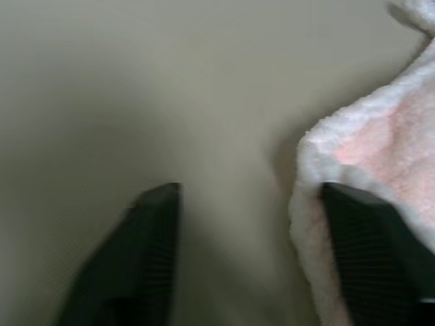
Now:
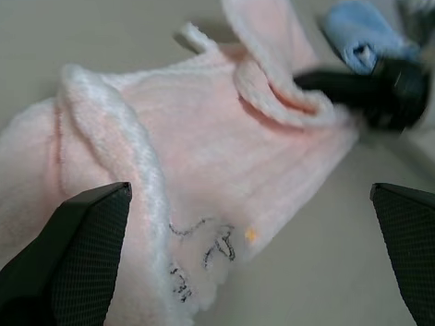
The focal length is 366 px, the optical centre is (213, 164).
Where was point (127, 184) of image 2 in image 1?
on the gripper
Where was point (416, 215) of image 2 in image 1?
on the gripper
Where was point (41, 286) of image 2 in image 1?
on the gripper
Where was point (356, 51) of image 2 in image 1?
out of view
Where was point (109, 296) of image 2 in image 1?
on the gripper
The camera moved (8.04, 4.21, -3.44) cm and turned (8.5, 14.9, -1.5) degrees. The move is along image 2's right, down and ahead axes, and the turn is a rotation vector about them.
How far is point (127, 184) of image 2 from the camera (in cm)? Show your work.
Same point in image 1: it moves with the camera, so can't triangulate
Depth by eye ~ 10.5 cm
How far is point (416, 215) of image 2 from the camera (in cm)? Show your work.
Same point in image 1: it moves with the camera, so can't triangulate
Depth by eye ~ 8.3 cm
